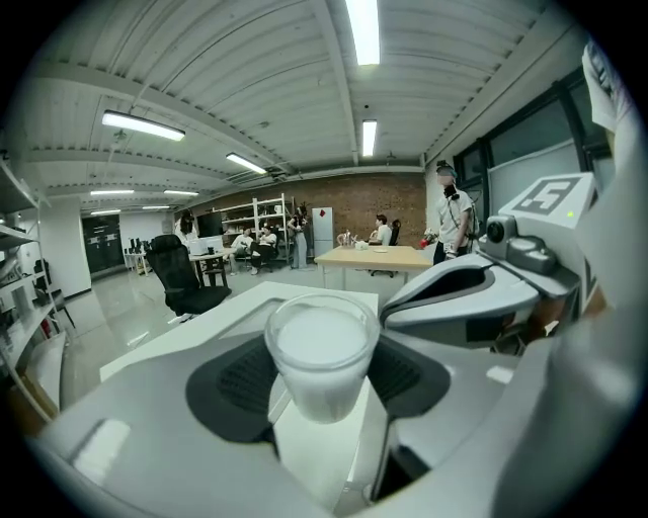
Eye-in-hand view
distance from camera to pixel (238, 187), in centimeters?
Approximately 454.2 centimeters.
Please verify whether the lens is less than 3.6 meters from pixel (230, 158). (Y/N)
Y
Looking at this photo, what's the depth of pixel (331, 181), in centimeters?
Depth: 385.8 centimeters.
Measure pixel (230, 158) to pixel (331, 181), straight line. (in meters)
About 2.526 meters, straight-line.
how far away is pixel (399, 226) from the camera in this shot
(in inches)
Approximately 103.0 inches.
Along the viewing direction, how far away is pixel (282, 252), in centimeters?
Looks like 410.8 centimeters.
